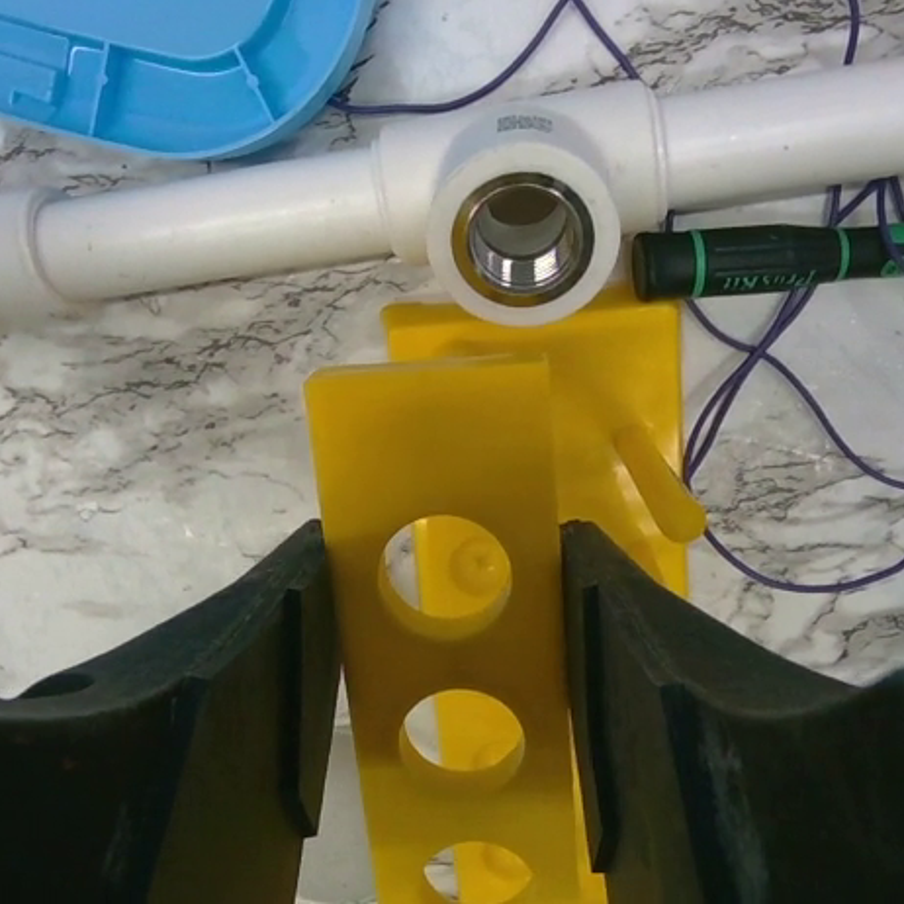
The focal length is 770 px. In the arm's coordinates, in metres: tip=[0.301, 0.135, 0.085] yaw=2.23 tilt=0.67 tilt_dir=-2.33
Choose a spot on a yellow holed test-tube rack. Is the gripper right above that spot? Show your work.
Yellow holed test-tube rack: pixel (501, 433)
Where the gripper would land: (495, 456)
Offset right in the picture ≈ 0.012 m
Offset up in the picture ≈ 0.026 m
Picture right, in the arm's axes = (cos(yaw), sin(yaw)) = (cos(2.23), sin(2.23)) = (-0.612, 0.790)
Picture up, in the arm's axes = (-sin(yaw), cos(yaw)) = (-0.790, -0.612)
Move = offset right × picture right + offset up × picture up = 0.012 × (-0.612, 0.790) + 0.026 × (-0.790, -0.612) = (-0.028, -0.006) m
Goal = tip + move = (0.301, 0.135) + (-0.028, -0.006) = (0.273, 0.129) m
Distance to move = √((-0.028)² + (-0.006)²) = 0.029 m
Lined up (within 0.02 m)? 0.029 ≥ 0.02, so no
